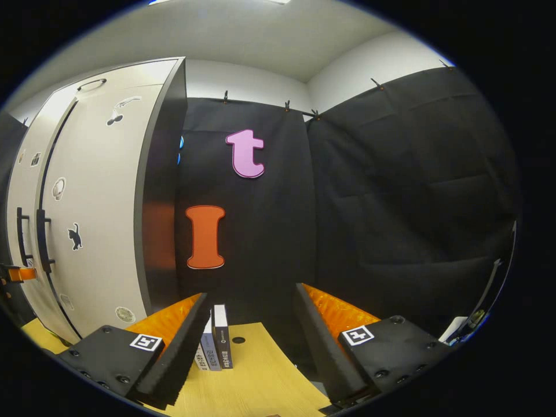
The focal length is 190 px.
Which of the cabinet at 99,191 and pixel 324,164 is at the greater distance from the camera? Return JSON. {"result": "pixel 324,164"}
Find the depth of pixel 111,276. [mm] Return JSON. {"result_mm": 208}
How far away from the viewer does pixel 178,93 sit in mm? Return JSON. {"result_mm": 387}
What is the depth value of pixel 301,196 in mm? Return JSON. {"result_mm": 959}
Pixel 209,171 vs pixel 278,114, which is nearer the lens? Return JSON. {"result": "pixel 209,171"}
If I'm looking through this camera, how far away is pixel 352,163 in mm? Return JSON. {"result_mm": 859}
